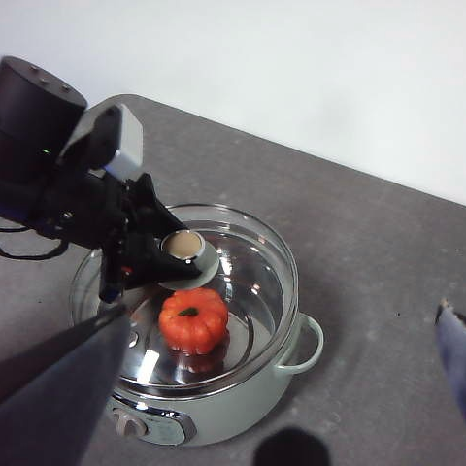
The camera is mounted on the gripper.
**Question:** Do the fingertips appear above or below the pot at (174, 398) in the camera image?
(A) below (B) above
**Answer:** B

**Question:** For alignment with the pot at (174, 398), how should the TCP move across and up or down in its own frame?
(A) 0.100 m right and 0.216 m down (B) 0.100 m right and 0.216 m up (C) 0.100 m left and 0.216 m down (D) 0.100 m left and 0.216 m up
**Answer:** C

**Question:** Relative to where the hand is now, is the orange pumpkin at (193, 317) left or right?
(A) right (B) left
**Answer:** B

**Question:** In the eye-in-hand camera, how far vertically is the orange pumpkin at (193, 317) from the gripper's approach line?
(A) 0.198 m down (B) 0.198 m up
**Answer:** A

